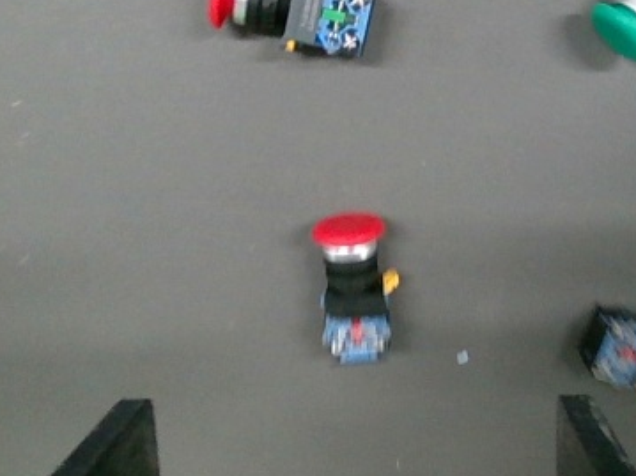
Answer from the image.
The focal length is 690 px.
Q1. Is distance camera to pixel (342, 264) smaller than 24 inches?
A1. Yes

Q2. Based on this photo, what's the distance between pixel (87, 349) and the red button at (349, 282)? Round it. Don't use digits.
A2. Six inches

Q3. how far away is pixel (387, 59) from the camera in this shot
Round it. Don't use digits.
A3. Fourteen inches

